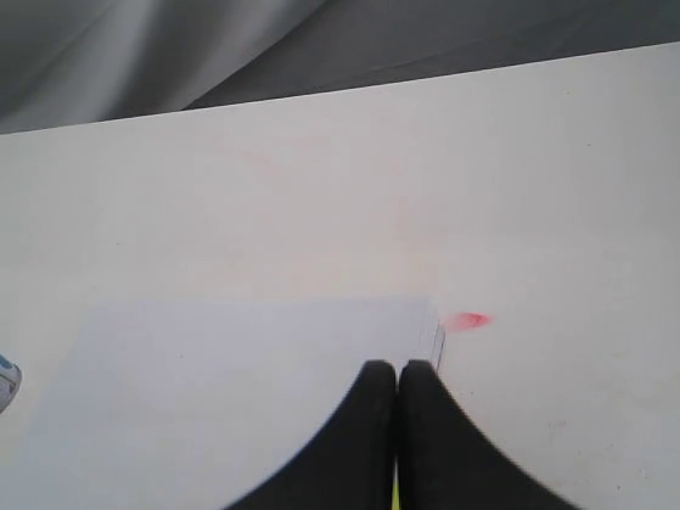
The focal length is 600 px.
Q1. Before grasping the paper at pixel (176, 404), does the gripper need to go left?
A: No
B: Yes
A1. B: Yes

Q2. Measured only along the gripper's pointing direction, how far away from the fingertips is the paper?
A: 28.3 cm
B: 14.7 cm
A2. A: 28.3 cm

